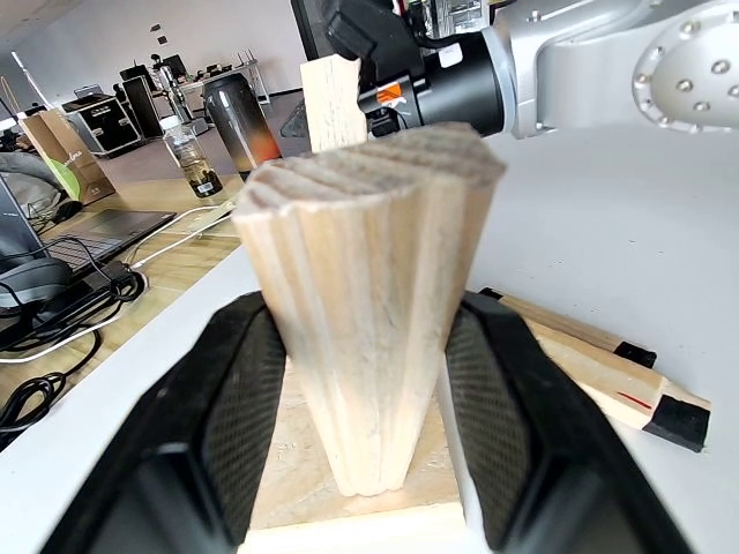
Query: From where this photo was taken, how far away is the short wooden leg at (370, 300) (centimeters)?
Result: 7
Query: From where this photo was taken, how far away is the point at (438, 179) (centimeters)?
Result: 6
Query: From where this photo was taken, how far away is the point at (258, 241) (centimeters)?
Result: 7
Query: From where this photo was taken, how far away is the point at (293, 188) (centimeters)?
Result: 7
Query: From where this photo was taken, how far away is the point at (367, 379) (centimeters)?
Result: 9
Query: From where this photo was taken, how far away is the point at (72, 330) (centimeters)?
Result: 47
